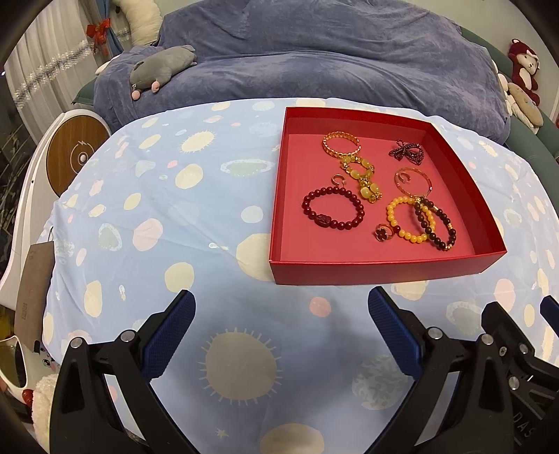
Estimate depth: the spot at pixel column 223, row 49. 0.939 meters.
What's the distance between the spot at pixel column 423, row 267 and the spot at pixel column 235, row 127? 0.350 meters.
How far from the camera would you say the spot at pixel column 423, row 267 is? 0.142 meters.
Depth comparison between the spot at pixel column 117, row 234 and the spot at pixel column 235, row 127: which is farther? The spot at pixel column 235, row 127.
am i right that the spot at pixel column 114, row 312 is further from camera than the spot at pixel column 168, row 373
Return a boolean. True
Checking: how far is the spot at pixel column 198, row 302 from the spot at pixel column 223, row 49? 1.405 meters.
